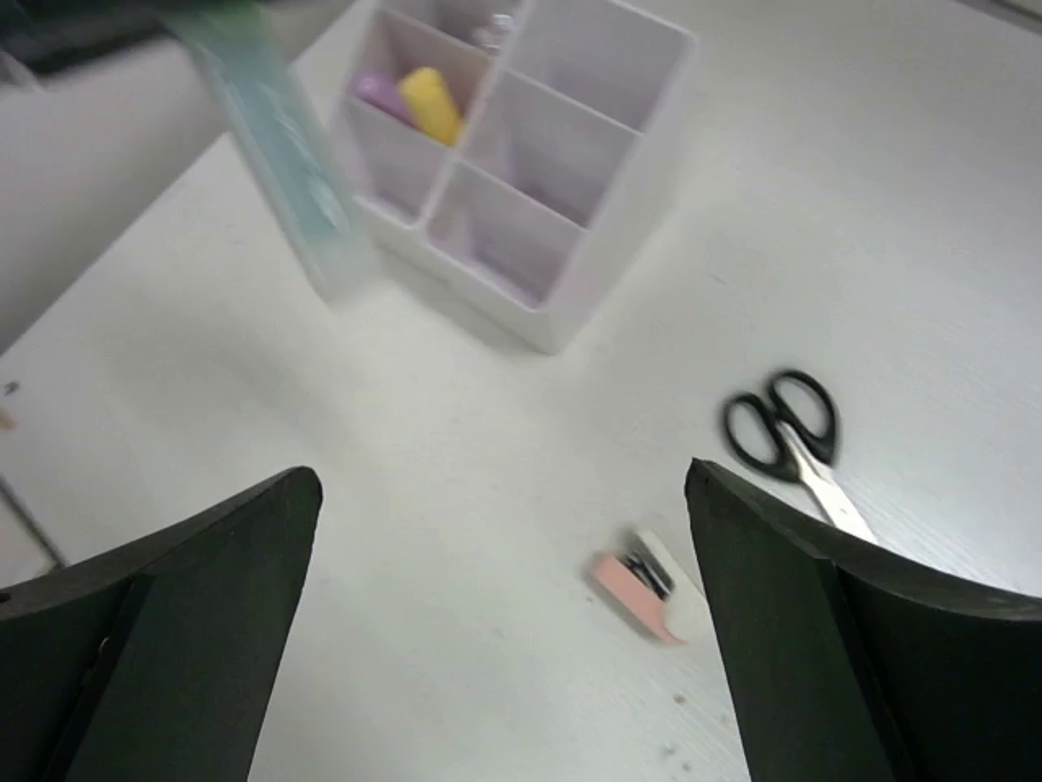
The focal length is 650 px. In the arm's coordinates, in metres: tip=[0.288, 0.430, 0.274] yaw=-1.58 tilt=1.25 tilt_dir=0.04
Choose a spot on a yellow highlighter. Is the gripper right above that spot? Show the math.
Yellow highlighter: at (425, 93)
Going straight down, the gripper lands at: (585, 580)
Error right in the picture ≈ -0.065 m
Error up in the picture ≈ 0.245 m
Picture right, in the arm's axes = (cos(yaw), sin(yaw)) = (cos(-1.58), sin(-1.58)) = (-0.009, -1.000)
Picture up, in the arm's axes = (-sin(yaw), cos(yaw)) = (1.000, -0.009)
Move = error right * picture right + error up * picture up = -0.065 * (-0.009, -1.000) + 0.245 * (1.000, -0.009) = (0.246, 0.063) m
Target = tip + move = (0.288, 0.430) + (0.246, 0.063) = (0.534, 0.493) m
Distance to move = sqrt(0.246^2 + 0.063^2) = 0.254 m
Lined up (within 0.02 m)? 0.254 >= 0.02, so no
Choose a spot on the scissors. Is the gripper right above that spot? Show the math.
Scissors: at (805, 455)
Going straight down, the gripper lands at: (585, 580)
Error right in the picture ≈ 0.130 m
Error up in the picture ≈ 0.065 m
Picture right, in the arm's axes = (cos(yaw), sin(yaw)) = (cos(-1.58), sin(-1.58)) = (-0.009, -1.000)
Picture up, in the arm's axes = (-sin(yaw), cos(yaw)) = (1.000, -0.009)
Move = error right * picture right + error up * picture up = 0.130 * (-0.009, -1.000) + 0.065 * (1.000, -0.009) = (0.064, -0.131) m
Target = tip + move = (0.288, 0.430) + (0.064, -0.131) = (0.352, 0.299) m
Distance to move = sqrt(0.064^2 + (-0.131)^2) = 0.146 m
Lined up (within 0.02 m)? 0.146 >= 0.02, so no
